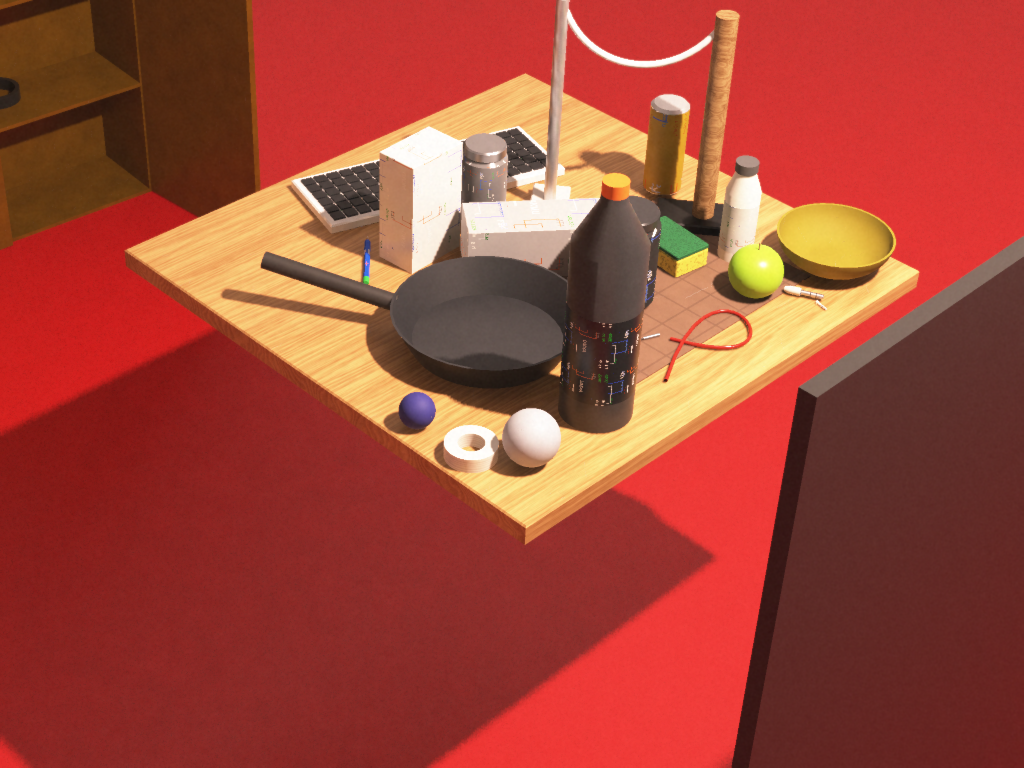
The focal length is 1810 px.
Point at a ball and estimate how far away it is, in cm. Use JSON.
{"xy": [417, 410], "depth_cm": 205.2}
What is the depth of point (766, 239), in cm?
243.5
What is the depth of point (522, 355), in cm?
219.3
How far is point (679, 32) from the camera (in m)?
4.657
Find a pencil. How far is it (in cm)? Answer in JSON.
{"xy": [366, 261], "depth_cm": 233.7}
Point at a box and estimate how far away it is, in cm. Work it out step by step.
Location: (420, 199)
Endpoints: (421, 131), (421, 268)
Apparent size = 268 - 131 = 137 px
Actual size ~ 17.5 cm
Distance = focal length * actual size / apparent size = 1810 * 17.5 / 137 = 231.2 cm
